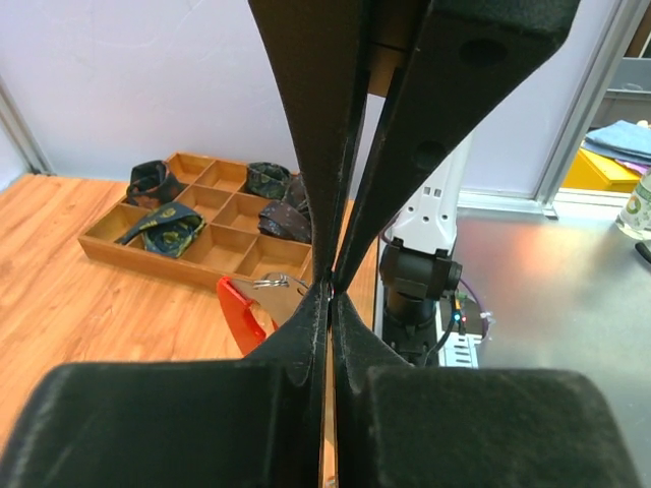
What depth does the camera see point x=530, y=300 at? It's about 0.566 metres away.
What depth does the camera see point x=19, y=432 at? It's about 0.031 metres away.
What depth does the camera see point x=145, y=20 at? It's about 0.619 metres away.
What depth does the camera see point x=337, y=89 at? It's about 0.083 metres away.
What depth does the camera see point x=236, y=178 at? It's about 0.742 metres away.
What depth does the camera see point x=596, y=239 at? It's about 0.662 metres away.
